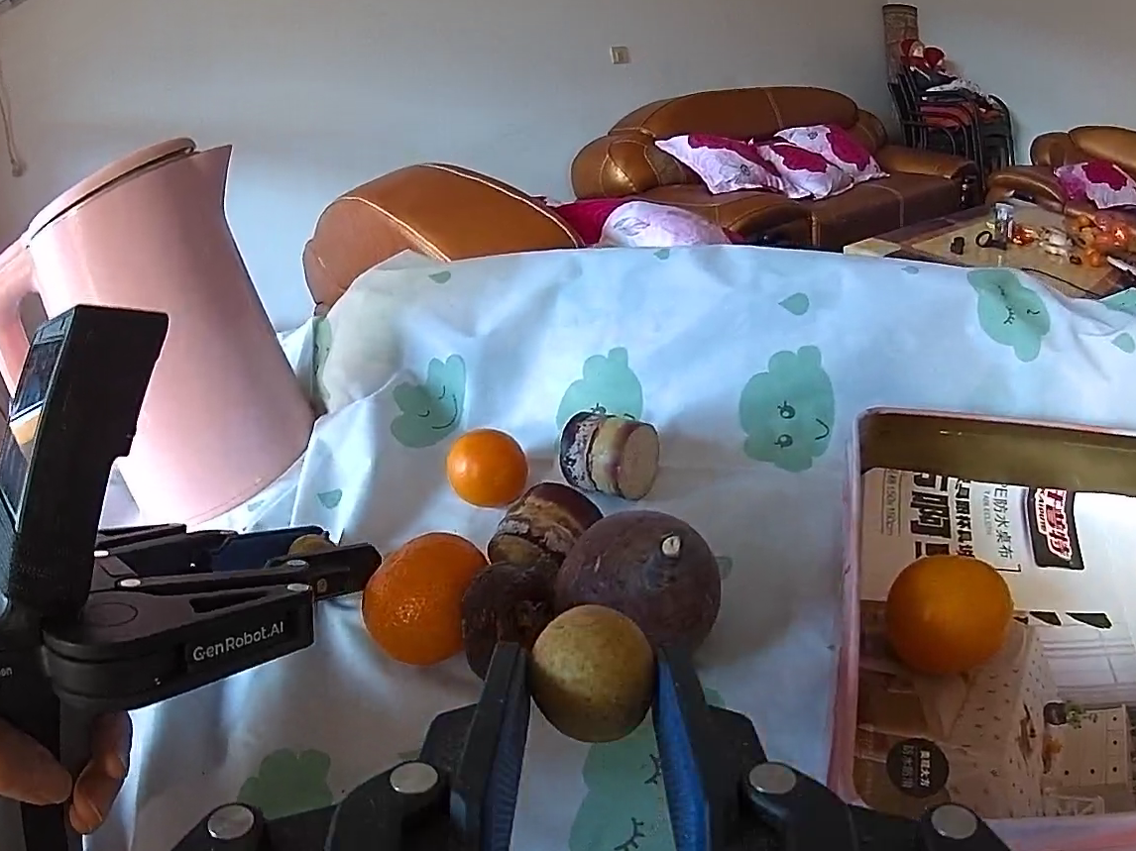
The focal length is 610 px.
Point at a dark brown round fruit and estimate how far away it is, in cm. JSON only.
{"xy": [646, 567], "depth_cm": 16.5}
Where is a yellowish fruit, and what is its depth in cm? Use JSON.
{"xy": [950, 607], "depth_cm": 14.5}
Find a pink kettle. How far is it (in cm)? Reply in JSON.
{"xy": [134, 236], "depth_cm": 23.0}
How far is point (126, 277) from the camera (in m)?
0.236
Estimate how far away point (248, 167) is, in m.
1.671
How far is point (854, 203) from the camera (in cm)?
208.6
